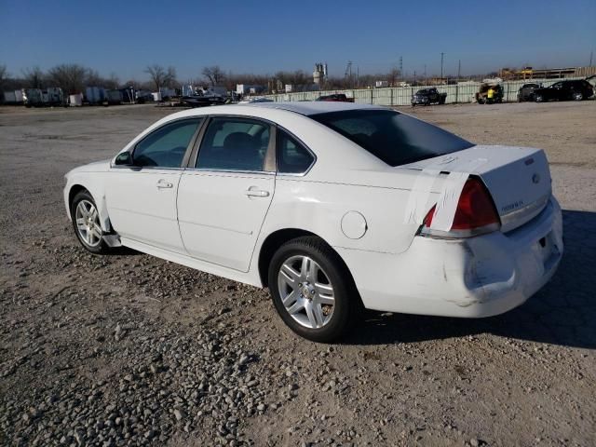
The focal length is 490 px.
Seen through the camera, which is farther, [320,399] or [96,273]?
[96,273]

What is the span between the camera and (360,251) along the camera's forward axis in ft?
9.58

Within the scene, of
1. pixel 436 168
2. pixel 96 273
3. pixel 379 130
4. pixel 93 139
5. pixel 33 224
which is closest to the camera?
pixel 436 168

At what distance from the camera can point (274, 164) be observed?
3.42 m

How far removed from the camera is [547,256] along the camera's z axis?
10.3ft

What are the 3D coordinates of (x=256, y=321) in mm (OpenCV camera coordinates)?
(-310, 736, 3689)

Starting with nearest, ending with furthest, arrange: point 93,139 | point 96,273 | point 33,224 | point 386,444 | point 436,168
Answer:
point 386,444 < point 436,168 < point 96,273 < point 33,224 < point 93,139

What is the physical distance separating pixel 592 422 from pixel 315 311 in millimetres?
1632

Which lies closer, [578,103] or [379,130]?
[379,130]

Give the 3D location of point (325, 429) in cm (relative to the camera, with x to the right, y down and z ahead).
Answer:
(14, 104, 249)

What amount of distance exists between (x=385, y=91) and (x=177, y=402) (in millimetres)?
61449

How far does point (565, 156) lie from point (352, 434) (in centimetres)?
1059

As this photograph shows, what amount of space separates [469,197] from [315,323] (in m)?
1.30

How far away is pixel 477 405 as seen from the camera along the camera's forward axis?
2629mm

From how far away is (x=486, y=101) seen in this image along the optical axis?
46312 mm

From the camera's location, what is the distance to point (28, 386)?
2.94m

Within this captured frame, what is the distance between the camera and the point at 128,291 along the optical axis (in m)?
4.31

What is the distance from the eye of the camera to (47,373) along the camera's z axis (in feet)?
10.1

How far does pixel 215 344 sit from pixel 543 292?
257cm

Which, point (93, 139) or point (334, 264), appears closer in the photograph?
point (334, 264)

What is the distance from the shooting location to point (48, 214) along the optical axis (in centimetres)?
721

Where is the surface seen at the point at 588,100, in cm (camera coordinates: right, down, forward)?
(2423, -1030, 4112)

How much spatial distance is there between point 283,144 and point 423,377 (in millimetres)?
1766
